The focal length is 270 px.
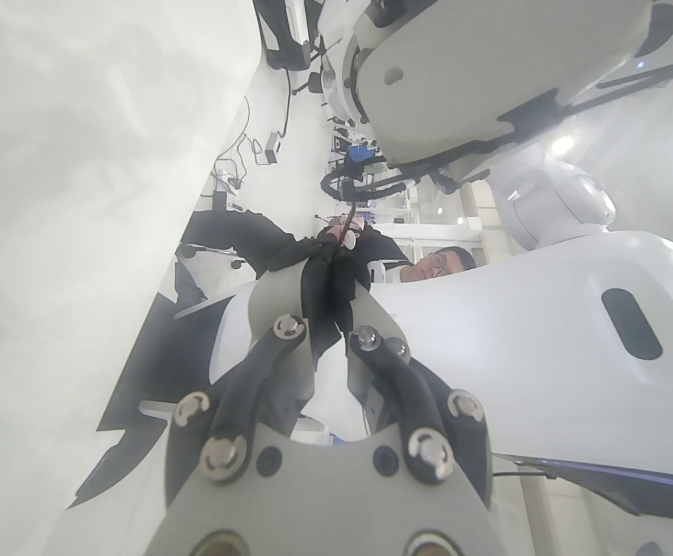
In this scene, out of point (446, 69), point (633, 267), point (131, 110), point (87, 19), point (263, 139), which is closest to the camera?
point (446, 69)

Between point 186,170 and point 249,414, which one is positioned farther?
point 186,170

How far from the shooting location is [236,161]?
1789 mm

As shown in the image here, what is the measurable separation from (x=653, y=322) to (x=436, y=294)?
0.191 metres

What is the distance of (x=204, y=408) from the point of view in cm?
7.4

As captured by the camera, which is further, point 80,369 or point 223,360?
point 223,360

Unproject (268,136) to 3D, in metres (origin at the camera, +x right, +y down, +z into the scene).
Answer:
(-0.593, -1.239, 2.308)

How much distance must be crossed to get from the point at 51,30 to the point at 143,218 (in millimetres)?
144

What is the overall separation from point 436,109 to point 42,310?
274 millimetres

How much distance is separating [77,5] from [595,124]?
193.73 inches

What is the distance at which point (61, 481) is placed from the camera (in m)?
0.220

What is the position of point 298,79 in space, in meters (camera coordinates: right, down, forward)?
(-0.403, -2.130, 2.818)

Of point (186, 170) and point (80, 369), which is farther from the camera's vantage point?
point (186, 170)

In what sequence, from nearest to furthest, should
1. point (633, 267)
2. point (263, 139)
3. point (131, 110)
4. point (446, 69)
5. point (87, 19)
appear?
1. point (446, 69)
2. point (87, 19)
3. point (131, 110)
4. point (633, 267)
5. point (263, 139)

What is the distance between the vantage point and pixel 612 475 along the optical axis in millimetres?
267

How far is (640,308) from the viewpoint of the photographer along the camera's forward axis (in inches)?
10.34

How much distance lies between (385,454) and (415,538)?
0.047 feet

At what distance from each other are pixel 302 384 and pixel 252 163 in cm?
222.2

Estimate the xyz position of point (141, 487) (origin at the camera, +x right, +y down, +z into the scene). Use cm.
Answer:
(-77.2, 82.7, 110.3)

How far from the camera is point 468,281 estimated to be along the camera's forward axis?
35.4cm

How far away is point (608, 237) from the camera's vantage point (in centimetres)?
31.4

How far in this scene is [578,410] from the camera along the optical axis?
10.33 inches

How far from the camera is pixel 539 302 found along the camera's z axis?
303 mm
